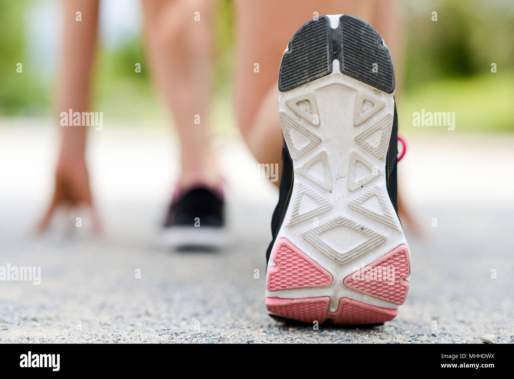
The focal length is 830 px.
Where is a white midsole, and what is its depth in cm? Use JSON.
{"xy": [339, 195], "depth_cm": 52.5}
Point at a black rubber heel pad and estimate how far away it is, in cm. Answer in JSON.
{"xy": [365, 54], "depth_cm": 51.5}
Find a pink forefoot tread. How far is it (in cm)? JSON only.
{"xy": [322, 312], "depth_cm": 53.6}
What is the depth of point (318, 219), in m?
0.525
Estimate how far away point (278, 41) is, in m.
0.633
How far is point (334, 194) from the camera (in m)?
0.525
